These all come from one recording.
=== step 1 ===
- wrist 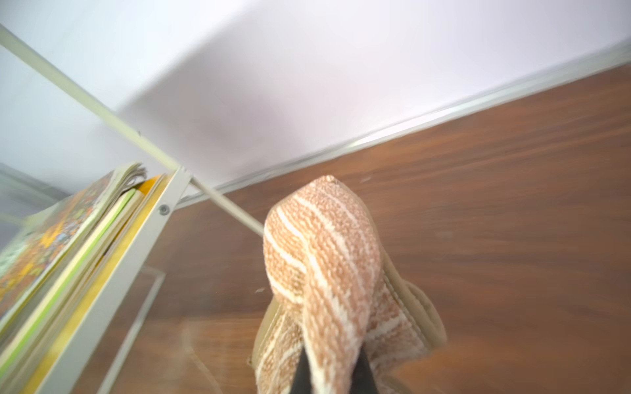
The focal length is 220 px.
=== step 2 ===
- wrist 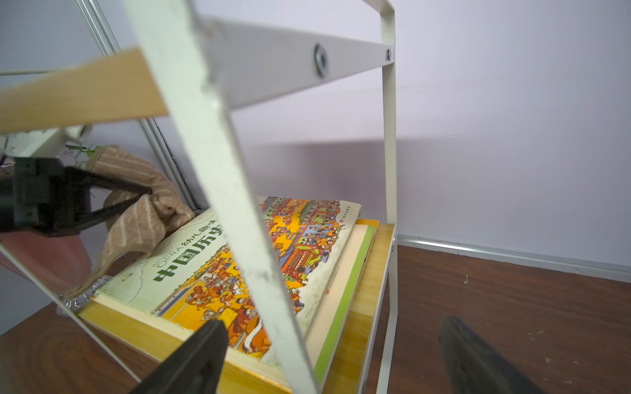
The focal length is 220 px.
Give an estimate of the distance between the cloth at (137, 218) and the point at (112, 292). Somewhere around 77mm.
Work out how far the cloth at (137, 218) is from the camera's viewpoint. Depth: 263mm.
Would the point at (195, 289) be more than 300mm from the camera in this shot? Nope
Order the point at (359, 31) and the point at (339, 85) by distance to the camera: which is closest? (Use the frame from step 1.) It's the point at (359, 31).
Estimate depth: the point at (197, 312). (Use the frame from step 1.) 318mm.
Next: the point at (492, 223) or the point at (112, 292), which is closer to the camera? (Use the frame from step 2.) The point at (112, 292), by the look of it.
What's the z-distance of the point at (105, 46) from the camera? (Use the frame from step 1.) Looks like 302mm.
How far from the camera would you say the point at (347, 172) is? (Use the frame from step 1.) The depth is 349mm.
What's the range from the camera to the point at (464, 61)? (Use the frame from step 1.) Somewhere near 278mm.
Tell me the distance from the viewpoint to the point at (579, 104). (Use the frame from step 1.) Somewhere near 247mm.
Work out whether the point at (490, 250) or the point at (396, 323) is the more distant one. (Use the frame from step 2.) The point at (490, 250) is the more distant one.
